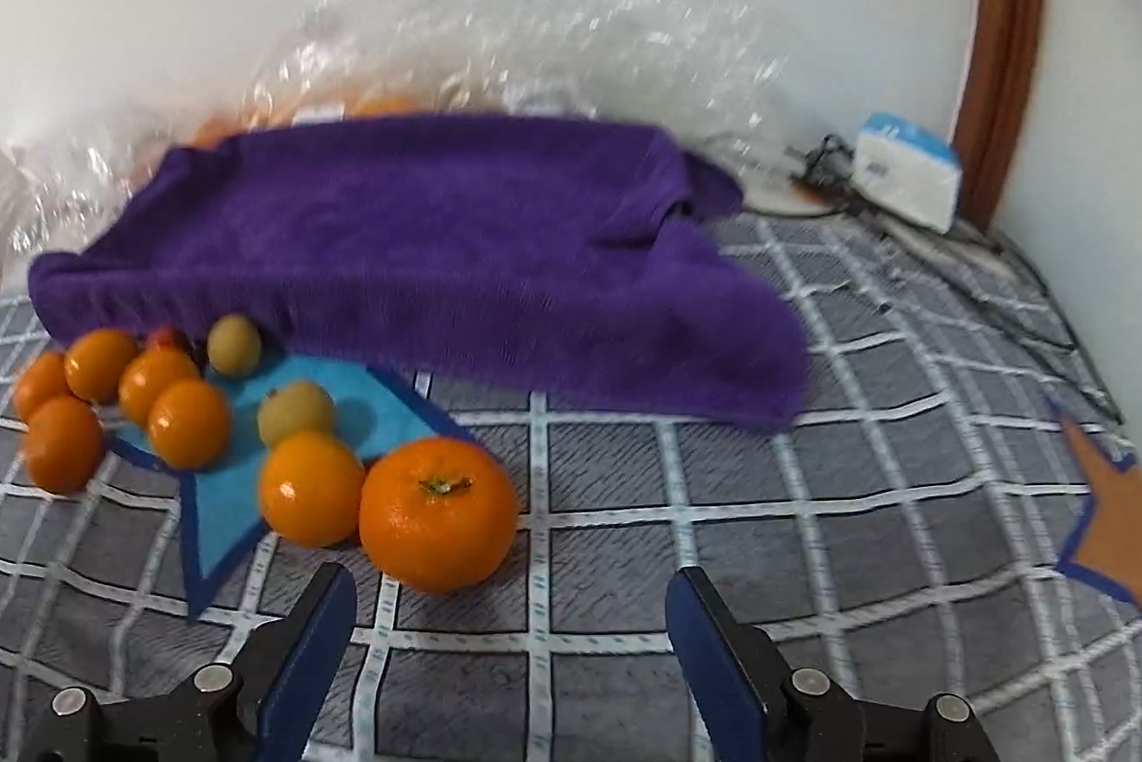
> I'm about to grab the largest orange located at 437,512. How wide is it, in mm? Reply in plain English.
41 mm, roughly.
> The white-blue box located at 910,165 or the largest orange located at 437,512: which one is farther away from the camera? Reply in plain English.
The white-blue box is more distant.
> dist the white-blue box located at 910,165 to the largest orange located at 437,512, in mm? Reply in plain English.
Straight line: 408 mm.
